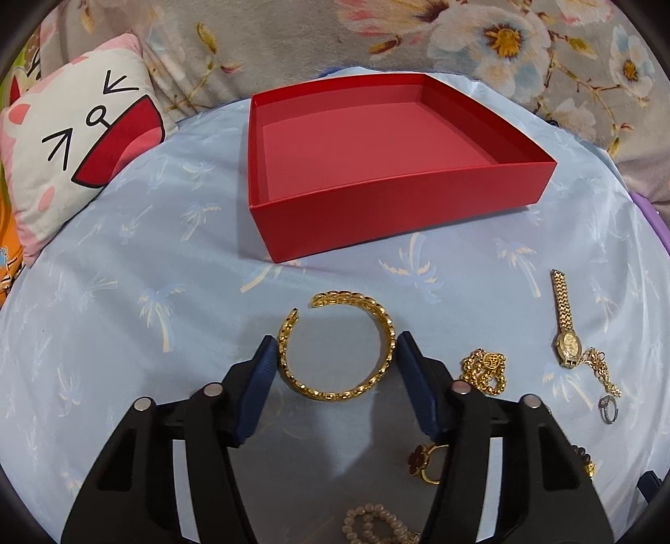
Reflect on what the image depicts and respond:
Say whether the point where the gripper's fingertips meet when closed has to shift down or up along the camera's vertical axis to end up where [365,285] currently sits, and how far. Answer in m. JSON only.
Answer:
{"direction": "up", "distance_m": 0.027}

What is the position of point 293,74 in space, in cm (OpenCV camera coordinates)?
(-7.0, -33.3, 33.8)

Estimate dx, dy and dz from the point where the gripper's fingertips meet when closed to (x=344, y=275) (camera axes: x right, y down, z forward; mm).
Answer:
(6, -32, 23)

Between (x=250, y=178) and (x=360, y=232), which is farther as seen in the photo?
(x=360, y=232)

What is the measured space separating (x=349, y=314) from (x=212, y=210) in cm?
15.2

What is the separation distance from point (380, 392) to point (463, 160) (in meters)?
0.233

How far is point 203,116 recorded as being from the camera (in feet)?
1.148

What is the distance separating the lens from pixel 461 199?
154 millimetres

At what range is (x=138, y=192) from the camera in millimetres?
241

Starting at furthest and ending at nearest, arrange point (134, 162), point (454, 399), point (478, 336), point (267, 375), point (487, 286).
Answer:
1. point (134, 162)
2. point (487, 286)
3. point (478, 336)
4. point (267, 375)
5. point (454, 399)

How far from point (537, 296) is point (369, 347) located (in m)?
0.123

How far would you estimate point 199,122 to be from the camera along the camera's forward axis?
13.04 inches

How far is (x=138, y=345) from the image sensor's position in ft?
0.402

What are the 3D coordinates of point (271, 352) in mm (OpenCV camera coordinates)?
(-28, 36, 109)

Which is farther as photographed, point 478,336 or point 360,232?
point 360,232

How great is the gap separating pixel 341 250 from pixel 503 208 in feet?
0.447

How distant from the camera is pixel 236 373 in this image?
86mm

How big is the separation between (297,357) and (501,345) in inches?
4.43

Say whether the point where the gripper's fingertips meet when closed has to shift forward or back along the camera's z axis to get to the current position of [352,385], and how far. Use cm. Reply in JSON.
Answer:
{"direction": "back", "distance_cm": 1.8}

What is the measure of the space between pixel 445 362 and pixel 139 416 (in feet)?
0.437

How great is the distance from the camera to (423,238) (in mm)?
171

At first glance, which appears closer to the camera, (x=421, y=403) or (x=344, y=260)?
(x=421, y=403)

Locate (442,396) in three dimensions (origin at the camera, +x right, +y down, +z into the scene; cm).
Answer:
(3.6, 4.1, 7.3)

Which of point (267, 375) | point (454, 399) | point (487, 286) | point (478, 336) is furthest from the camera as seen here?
point (487, 286)

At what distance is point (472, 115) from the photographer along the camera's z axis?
0.753 feet

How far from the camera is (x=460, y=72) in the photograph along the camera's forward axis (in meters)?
0.287

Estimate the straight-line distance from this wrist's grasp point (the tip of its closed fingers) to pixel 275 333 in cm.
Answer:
3.2
